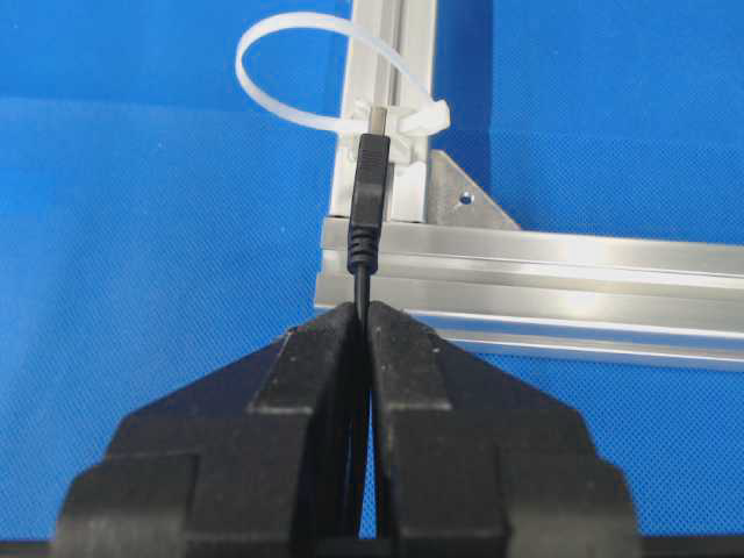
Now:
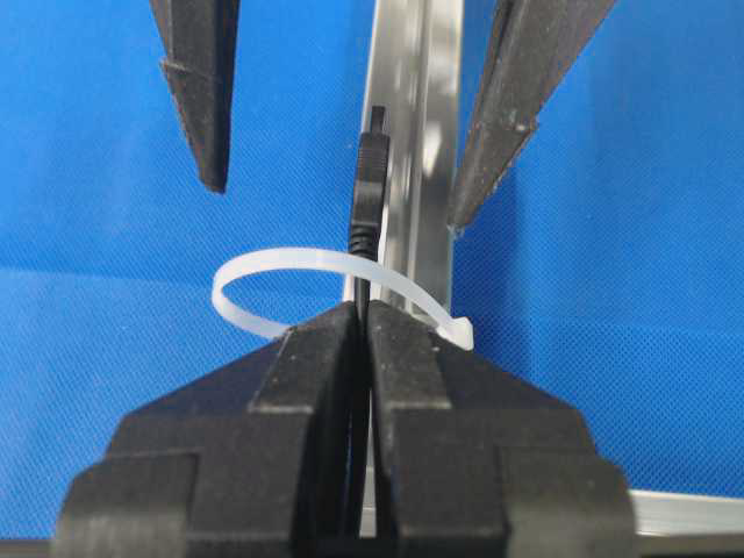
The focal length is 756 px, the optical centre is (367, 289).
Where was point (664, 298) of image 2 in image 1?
[619, 114]
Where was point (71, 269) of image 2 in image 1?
[111, 101]
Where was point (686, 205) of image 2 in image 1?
[641, 41]
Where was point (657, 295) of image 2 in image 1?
[613, 113]
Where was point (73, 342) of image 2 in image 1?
[116, 157]
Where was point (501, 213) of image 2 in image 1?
[480, 50]
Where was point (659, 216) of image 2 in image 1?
[617, 51]
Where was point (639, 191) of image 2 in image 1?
[601, 30]
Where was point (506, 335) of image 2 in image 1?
[483, 145]
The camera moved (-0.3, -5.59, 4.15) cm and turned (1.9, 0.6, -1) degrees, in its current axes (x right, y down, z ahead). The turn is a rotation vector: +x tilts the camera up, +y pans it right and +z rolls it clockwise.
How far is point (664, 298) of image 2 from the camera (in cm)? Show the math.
Match in image 1: (619, 114)
Lens distortion: small
Without the rotation = (619, 114) rotated by (-1.9, -0.6, 1) degrees = (611, 145)
Disparity in y = 145 - 298 = -153 px
Pixels from centre = 145 - 289 = -144 px
Depth = (focal length * move down - pixels from centre * move ahead) / disparity = (756 * (-5.59) - (-144) * 4.15) / (-153) = (-4226.04 - (-597.6)) / (-153) = -3628.44 / (-153) = 23.7 cm
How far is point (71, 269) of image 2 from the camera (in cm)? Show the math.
Match in image 1: (111, 101)
Lens distortion: small
Without the rotation = (111, 101) rotated by (-1.9, -0.6, 1) degrees = (107, 122)
Disparity in y = 122 - 269 = -147 px
Pixels from centre = 122 - 289 = -167 px
Depth = (focal length * move down - pixels from centre * move ahead) / disparity = (756 * (-5.59) - (-167) * 4.15) / (-147) = (-4226.04 - (-693.05)) / (-147) = -3532.99 / (-147) = 24.0 cm
